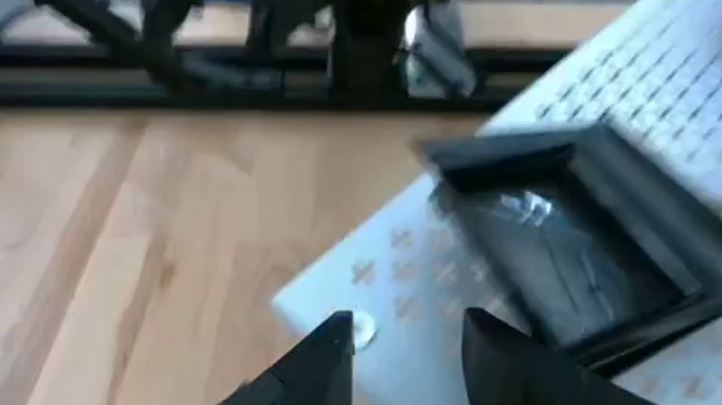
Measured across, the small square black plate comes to 8 cm.
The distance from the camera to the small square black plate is 12 cm.
